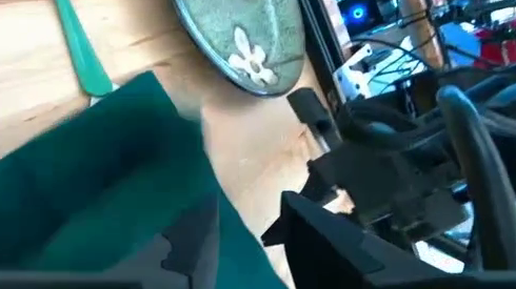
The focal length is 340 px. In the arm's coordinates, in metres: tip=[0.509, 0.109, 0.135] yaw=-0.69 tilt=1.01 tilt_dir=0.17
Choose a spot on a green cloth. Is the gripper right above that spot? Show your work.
Green cloth: at (72, 202)
Spot straight below the gripper: (74, 238)
Offset right in the image ≈ -0.005 m
Offset up in the image ≈ 0.020 m
Image right, in the arm's axes = (cos(yaw), sin(yaw)) = (cos(-0.69), sin(-0.69)) = (0.771, -0.637)
Image up, in the arm's axes = (-sin(yaw), cos(yaw)) = (0.637, 0.771)
Move = offset right × image right + offset up × image up = -0.005 × (0.771, -0.637) + 0.020 × (0.637, 0.771) = (0.009, 0.019) m
Goal = tip + move = (0.509, 0.109) + (0.009, 0.019) = (0.518, 0.128) m
Length of the move = √(0.009² + 0.019²) = 0.021 m
Lined up (within 0.02 m)? 0.021 ≥ 0.02, so no
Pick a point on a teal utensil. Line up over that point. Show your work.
Teal utensil: at (93, 78)
Spot straight below the gripper: (74, 238)
Offset right in the image ≈ -0.005 m, after correcting for the viewing angle (in raw pixels, the point is right of the landing spot)
Offset up in the image ≈ 0.102 m
Image right, in the arm's axes = (cos(yaw), sin(yaw)) = (cos(-0.69), sin(-0.69)) = (0.771, -0.637)
Image up, in the arm's axes = (-sin(yaw), cos(yaw)) = (0.637, 0.771)
Move = offset right × image right + offset up × image up = -0.005 × (0.771, -0.637) + 0.102 × (0.637, 0.771) = (0.061, 0.082) m
Goal = tip + move = (0.509, 0.109) + (0.061, 0.082) = (0.570, 0.191) m
Length of the move = √(0.061² + 0.082²) = 0.102 m
Lined up already (within 0.02 m)? 0.102 ≥ 0.02, so no
